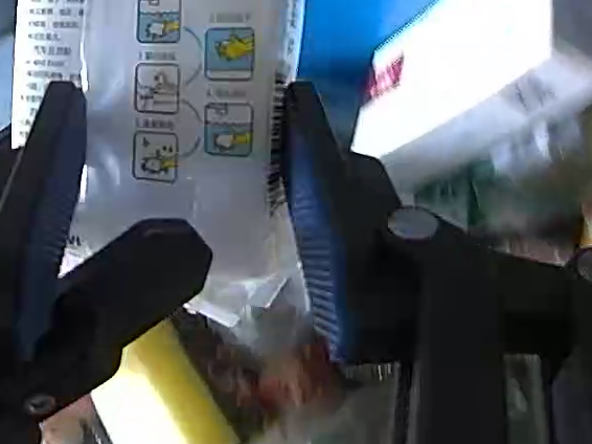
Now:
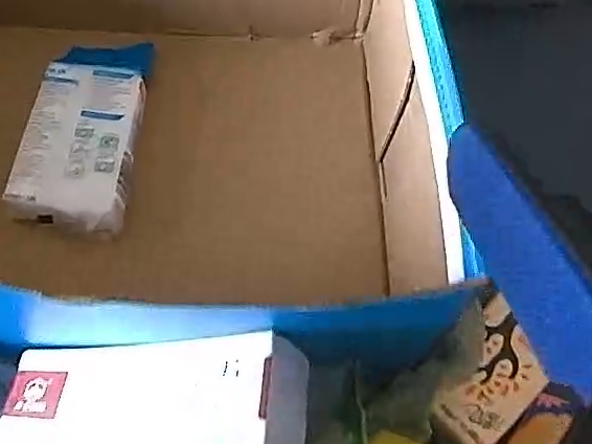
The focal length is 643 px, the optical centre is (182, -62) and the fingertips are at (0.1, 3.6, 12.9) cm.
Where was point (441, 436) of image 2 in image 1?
out of view
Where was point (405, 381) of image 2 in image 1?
out of view
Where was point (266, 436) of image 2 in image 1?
[553, 1]
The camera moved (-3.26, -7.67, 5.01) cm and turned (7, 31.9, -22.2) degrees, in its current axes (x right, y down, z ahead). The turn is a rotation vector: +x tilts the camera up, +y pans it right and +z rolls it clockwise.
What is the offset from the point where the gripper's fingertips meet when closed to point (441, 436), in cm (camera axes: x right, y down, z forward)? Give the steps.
Match in image 1: out of view, so can't triangulate
Estimated depth: about 18.6 cm
Right of the camera: about 10.5 cm
Down from the camera: about 20.1 cm
From the fingertips = (right, down, depth) - fingertips = (10.5, 20.1, 18.6) - (0.1, 3.6, 12.9) = (10.4, 16.5, 5.7) cm
If I closed now, would that point be between the fingertips? no
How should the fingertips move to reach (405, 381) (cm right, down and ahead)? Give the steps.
Match in image 1: out of view, so can't triangulate
Estimated depth: about 19.4 cm
Right of the camera: about 8.6 cm
Down from the camera: about 17.1 cm
From the fingertips = (right, down, depth) - fingertips = (8.6, 17.1, 19.4) - (0.1, 3.6, 12.9) = (8.5, 13.5, 6.5) cm
If I closed now, would that point be between the fingertips? no
